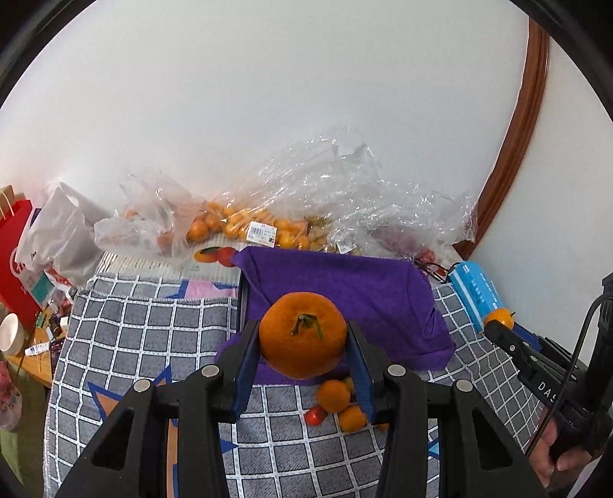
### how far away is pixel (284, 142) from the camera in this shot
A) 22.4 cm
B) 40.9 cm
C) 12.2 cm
B)

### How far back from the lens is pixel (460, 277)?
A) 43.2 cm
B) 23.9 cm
A)

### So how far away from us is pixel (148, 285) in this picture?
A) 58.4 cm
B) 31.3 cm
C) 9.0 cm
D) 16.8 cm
B)

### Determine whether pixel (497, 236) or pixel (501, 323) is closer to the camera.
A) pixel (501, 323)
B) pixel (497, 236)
A)

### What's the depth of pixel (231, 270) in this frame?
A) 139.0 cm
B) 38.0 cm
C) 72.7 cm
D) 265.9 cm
B)

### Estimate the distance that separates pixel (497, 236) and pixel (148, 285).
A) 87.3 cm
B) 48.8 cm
A)

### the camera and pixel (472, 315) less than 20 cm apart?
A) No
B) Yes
A)

